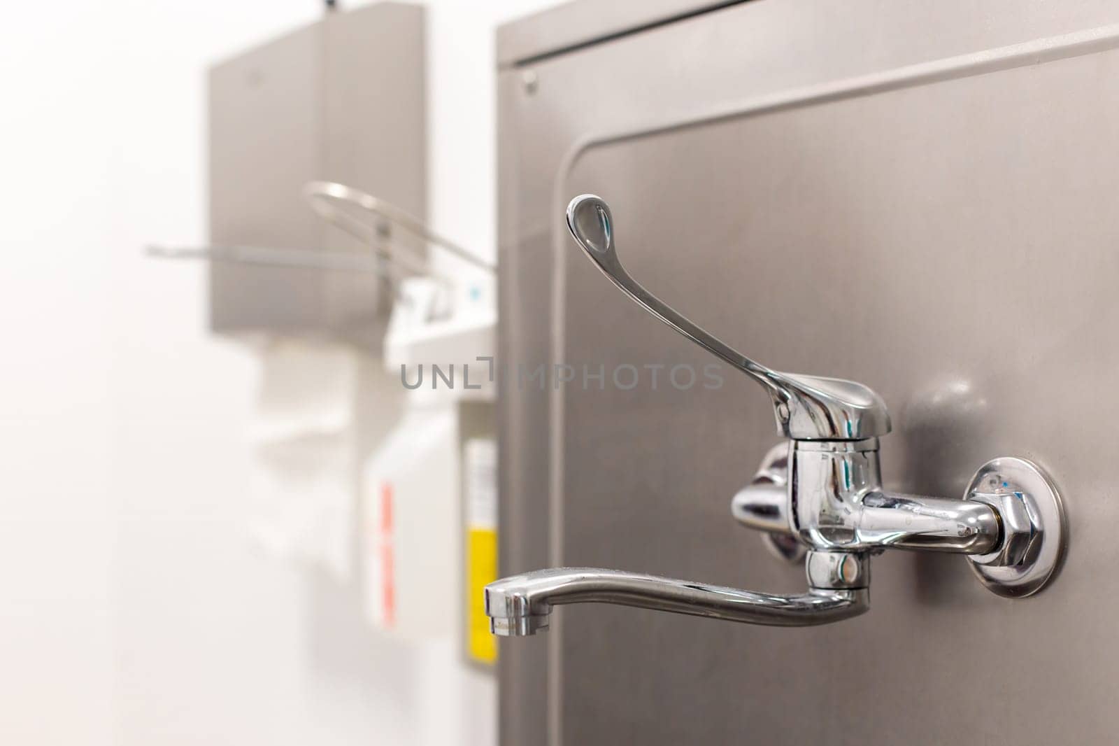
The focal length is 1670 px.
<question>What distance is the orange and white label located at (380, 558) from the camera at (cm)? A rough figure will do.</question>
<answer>119 centimeters.</answer>
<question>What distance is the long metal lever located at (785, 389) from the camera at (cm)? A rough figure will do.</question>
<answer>74 centimeters.</answer>
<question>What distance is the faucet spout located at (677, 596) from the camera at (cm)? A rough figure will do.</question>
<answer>71 centimeters.</answer>
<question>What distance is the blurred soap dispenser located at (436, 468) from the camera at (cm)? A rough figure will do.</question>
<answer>117 centimeters.</answer>
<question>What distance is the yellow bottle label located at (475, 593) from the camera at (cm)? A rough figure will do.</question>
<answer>115 centimeters.</answer>
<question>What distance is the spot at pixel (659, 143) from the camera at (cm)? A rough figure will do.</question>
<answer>88 centimeters.</answer>
